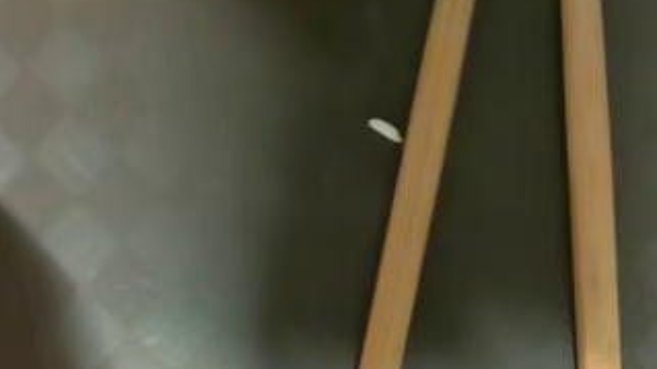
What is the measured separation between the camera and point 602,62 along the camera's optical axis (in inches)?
4.82

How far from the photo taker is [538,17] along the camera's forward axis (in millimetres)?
127

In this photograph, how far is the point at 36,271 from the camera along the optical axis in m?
0.136

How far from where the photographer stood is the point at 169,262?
13.3 centimetres

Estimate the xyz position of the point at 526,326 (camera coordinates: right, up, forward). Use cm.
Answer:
(3.8, -2.7, 12.5)

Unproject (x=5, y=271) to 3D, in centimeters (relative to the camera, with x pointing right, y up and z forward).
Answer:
(-6.5, -1.8, 13.7)

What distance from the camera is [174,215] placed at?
0.438 ft

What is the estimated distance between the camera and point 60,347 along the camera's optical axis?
0.134 metres

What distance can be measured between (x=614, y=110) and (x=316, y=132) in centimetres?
5.6

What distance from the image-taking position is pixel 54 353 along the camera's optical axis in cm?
13.4

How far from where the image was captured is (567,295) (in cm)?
12.4

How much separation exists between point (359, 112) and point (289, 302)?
39 mm

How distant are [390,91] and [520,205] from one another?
0.033 m

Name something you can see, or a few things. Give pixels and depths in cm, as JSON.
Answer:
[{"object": "dark brown rectangular serving tray", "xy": [116, 196], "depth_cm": 13.5}]
